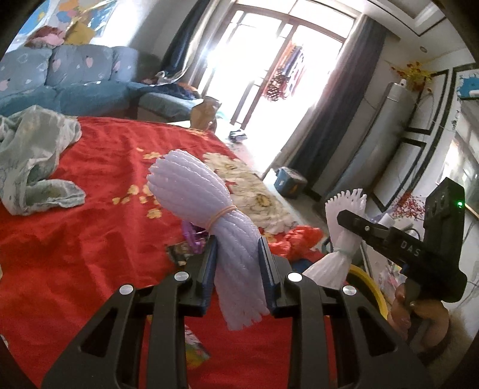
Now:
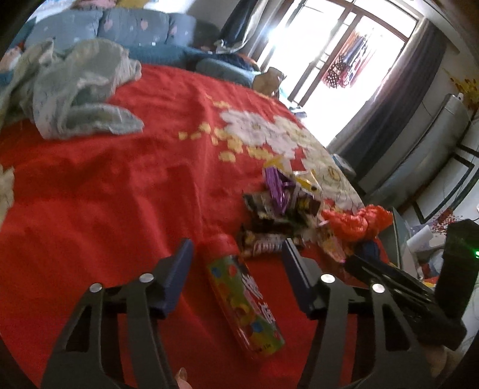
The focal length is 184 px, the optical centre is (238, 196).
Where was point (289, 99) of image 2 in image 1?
[232, 121]
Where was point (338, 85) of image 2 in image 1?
[279, 98]
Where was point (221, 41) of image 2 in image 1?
[162, 72]
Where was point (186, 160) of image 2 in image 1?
[118, 226]
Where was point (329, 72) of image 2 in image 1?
[269, 87]
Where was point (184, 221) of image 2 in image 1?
[124, 277]
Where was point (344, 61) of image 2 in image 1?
[283, 74]
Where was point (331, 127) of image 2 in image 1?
[277, 140]
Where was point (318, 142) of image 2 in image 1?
[249, 171]
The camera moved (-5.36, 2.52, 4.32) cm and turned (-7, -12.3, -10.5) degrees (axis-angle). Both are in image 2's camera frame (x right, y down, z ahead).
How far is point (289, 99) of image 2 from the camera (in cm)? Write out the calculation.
In image 1: (232, 121)
Lens distortion: too large to triangulate
Depth ≈ 214.2 cm
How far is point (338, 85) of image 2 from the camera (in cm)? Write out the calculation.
In image 1: (279, 98)
Lens distortion: too large to triangulate
Depth ≈ 213.0 cm
